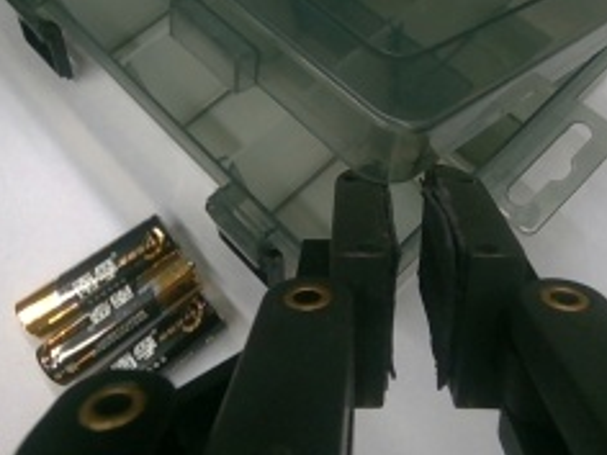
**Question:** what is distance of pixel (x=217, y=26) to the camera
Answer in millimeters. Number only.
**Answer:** 167

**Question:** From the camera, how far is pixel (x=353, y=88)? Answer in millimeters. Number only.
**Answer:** 124

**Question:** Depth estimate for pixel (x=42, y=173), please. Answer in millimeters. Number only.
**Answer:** 203

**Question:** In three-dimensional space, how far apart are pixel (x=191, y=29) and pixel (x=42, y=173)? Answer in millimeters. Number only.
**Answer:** 75

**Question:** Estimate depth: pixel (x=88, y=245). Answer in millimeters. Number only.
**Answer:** 190

